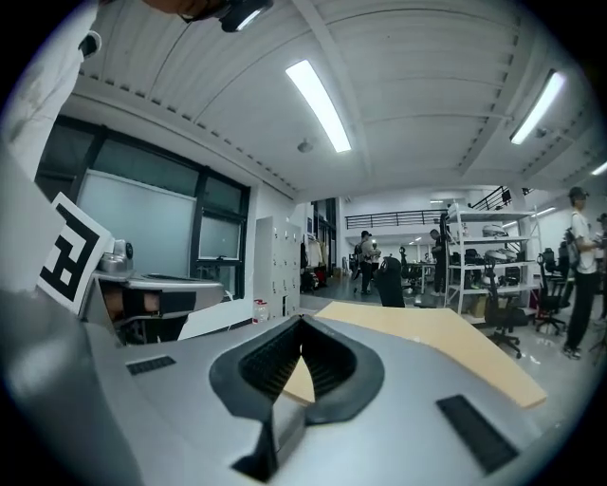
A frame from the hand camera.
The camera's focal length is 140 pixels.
pixel (326, 309) camera distance: 1.03 metres
farther one between pixel (412, 185) and pixel (184, 214): pixel (412, 185)
pixel (247, 302) depth estimate: 2.34 metres
